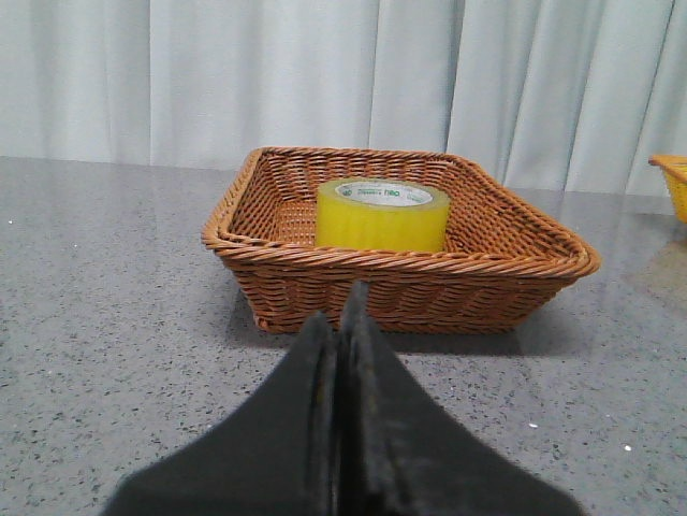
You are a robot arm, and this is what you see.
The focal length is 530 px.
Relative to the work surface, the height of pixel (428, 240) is 4 cm.
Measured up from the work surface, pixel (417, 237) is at 4 cm.
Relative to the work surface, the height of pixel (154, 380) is 0 cm.
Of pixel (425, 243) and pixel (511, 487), pixel (511, 487) is higher.
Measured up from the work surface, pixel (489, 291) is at 4 cm.
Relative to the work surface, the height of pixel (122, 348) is 0 cm.
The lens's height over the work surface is 17 cm.
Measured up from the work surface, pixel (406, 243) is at 4 cm.
